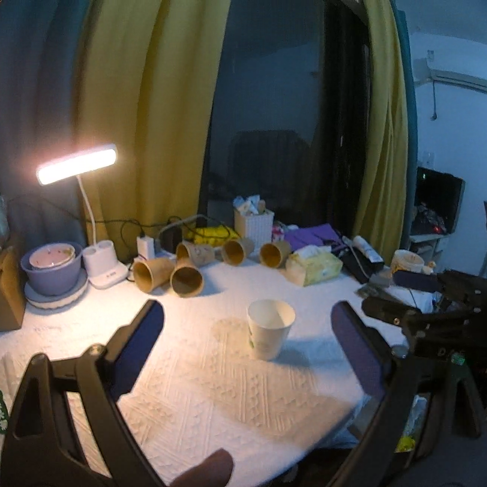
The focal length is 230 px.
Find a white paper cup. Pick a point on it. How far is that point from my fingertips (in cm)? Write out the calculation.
Where the fingertips would meet: at (245, 302), depth ≈ 13.1 cm
White paper cup: at (269, 329), depth ≈ 29.3 cm
Forward = object depth − fingertip depth = 29.3 − 13.1 = 16.2 cm
Right of the fingertips ≈ 3.3 cm
Down from the fingertips ≈ 8.2 cm
Total distance = √(forward² + right² + down²) = √(16.2² + 3.3² + 8.2²) = 18.5 cm
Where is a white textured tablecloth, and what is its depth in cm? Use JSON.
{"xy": [209, 393], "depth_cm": 26.4}
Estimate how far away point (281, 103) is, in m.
0.96
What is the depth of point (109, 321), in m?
0.36
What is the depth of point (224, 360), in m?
0.33
